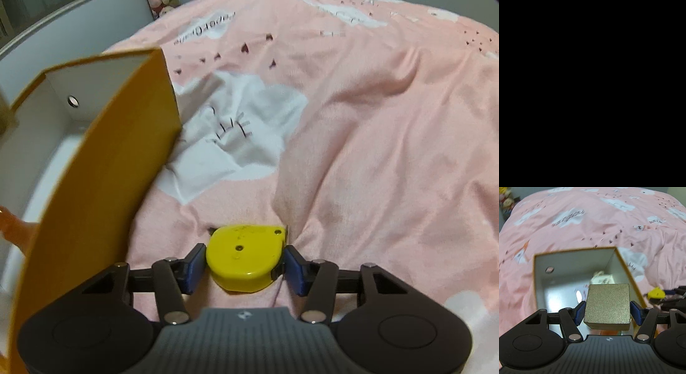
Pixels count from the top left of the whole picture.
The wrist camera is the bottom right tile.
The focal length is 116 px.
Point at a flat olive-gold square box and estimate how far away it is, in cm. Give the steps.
Position in the image: (608, 305)
Endpoints: (585, 307), (629, 307)
Apparent size = 629 − 585 = 44 px
True size ≈ 5.0 cm
Depth = focal length × true size ÷ apparent size = 116 × 5.0 ÷ 44 = 13.2 cm
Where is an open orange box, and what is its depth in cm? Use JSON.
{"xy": [571, 263], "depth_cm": 30.0}
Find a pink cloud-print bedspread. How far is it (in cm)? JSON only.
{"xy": [608, 218], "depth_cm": 51.7}
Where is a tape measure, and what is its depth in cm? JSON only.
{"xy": [656, 294], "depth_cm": 33.8}
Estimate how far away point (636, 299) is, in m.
0.265
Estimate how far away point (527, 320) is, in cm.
6.9
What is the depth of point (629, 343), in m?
0.055
